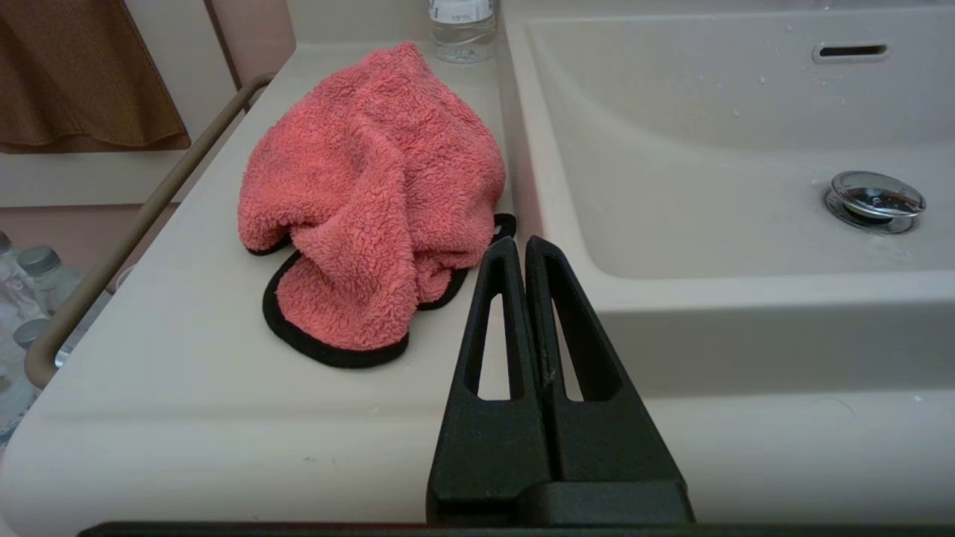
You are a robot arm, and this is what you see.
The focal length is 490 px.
depth at the sink basin at (688, 116) = 0.459 m
the drain plug at (874, 202) distance from lens = 0.395 m
width of the towel at (373, 181) = 0.151 m
line length the sink basin at (688, 116) to the drain plug at (874, 202) = 0.169 m
